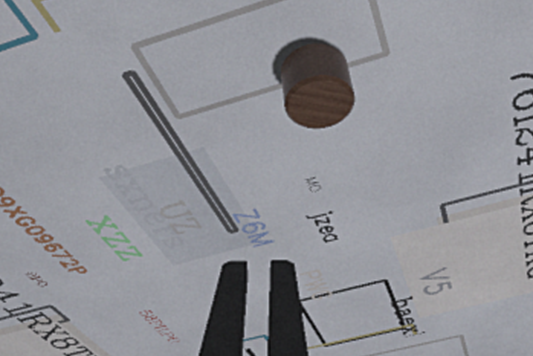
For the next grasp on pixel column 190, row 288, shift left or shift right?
left
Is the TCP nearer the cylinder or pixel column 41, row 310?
cylinder
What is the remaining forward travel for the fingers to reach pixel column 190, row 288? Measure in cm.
15.5
